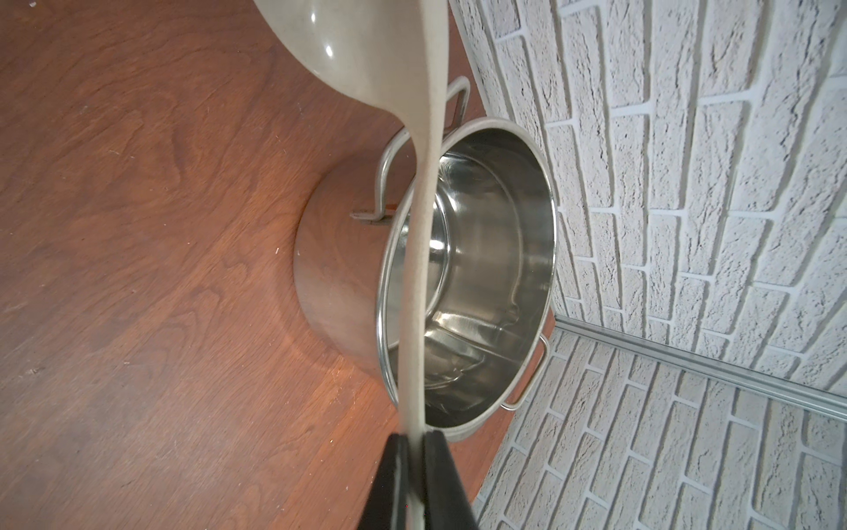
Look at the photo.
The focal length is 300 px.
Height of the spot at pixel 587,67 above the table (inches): 5.1
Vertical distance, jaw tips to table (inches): 10.0
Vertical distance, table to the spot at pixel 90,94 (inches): 0.0
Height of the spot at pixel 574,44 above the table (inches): 4.6
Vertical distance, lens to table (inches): 12.3
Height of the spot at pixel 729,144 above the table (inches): 10.8
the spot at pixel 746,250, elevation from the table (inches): 12.3
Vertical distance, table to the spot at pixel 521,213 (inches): 4.9
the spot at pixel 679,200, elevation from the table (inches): 9.2
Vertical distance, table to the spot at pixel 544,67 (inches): 3.0
